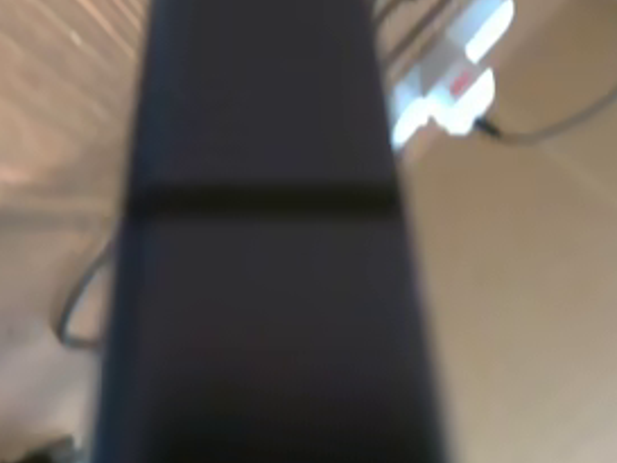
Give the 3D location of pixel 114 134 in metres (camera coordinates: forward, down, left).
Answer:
(0.278, -0.038, 0.076)

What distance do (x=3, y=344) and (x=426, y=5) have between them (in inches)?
13.03

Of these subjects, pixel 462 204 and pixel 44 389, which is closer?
pixel 44 389

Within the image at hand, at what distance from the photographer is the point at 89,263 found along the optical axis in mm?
350

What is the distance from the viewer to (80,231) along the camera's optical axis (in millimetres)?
317

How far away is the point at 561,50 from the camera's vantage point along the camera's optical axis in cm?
99.4

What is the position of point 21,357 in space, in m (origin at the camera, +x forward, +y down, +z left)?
(0.369, 0.065, 0.148)

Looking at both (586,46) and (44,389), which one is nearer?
(44,389)

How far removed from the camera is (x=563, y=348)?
0.94m

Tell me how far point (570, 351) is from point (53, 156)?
0.81 meters

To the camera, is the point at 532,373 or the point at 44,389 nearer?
the point at 44,389

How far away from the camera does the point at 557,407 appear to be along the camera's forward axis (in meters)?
0.93

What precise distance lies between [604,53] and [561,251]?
272mm

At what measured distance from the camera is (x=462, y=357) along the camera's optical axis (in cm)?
95.3

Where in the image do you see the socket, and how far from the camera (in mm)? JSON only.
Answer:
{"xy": [450, 68], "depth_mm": 559}

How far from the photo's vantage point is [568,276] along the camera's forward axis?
948mm

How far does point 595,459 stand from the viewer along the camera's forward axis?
919mm

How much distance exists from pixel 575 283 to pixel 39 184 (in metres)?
0.81
